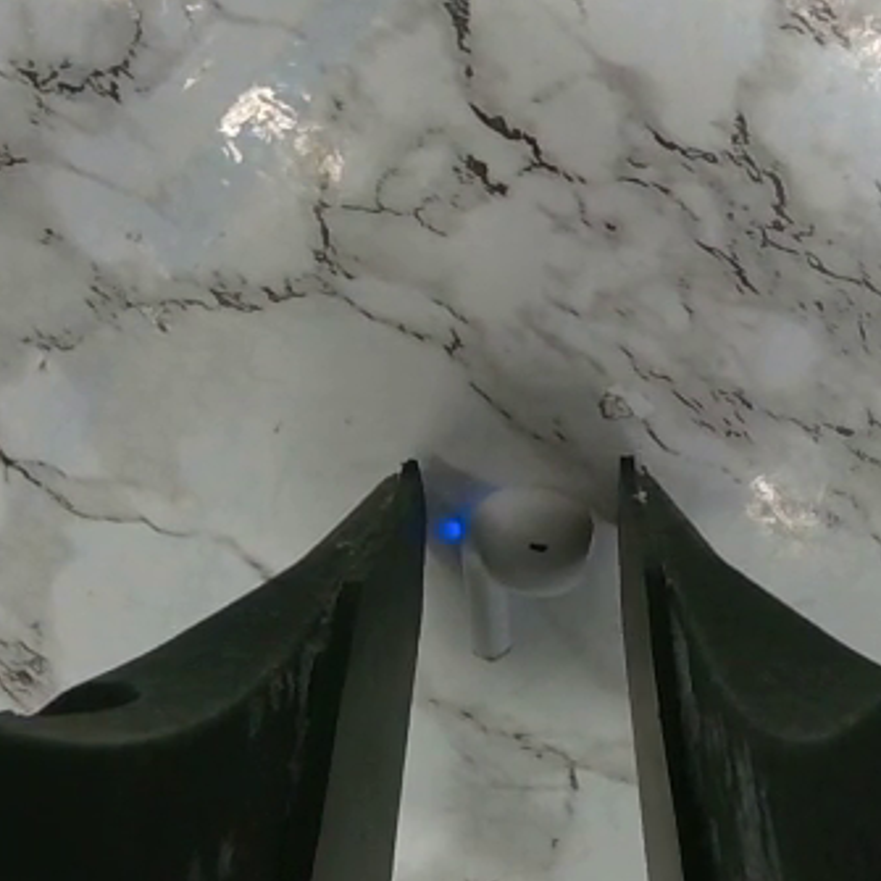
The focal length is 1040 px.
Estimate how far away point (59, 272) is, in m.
0.14
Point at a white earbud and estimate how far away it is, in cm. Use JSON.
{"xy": [529, 532], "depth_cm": 15.4}
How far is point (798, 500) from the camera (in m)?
0.15
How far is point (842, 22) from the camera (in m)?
0.13
